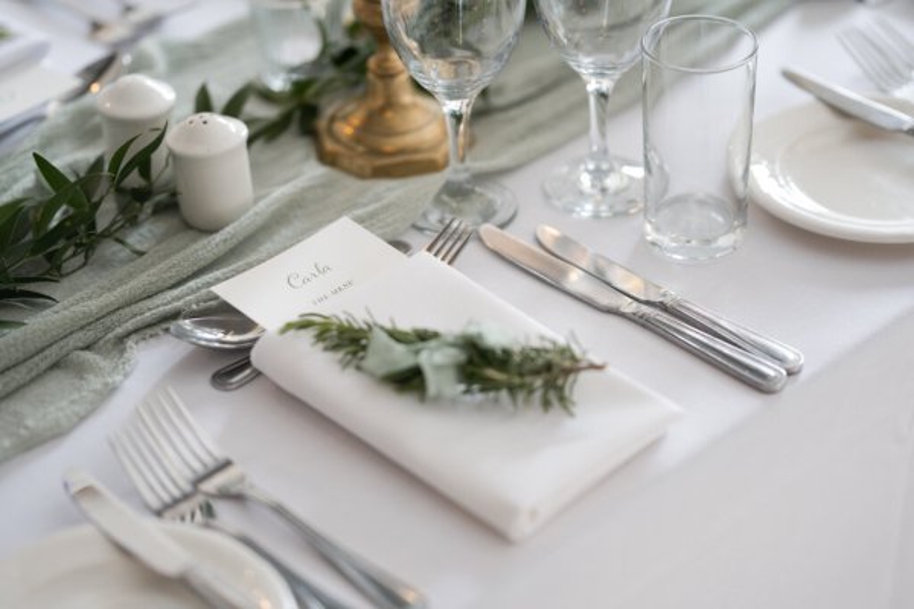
Taking depth into account, the place card near (309, 274) and the dinner knife near (634, 312) are 17.7 cm apart.
Out of the salad fork near (436, 248) and the white folded napkin near (469, 433), the one further from the camera is the salad fork.
Measured from the camera, the farther of the place card near (309, 274) and the green foliage sprig near (460, 353) is the place card.
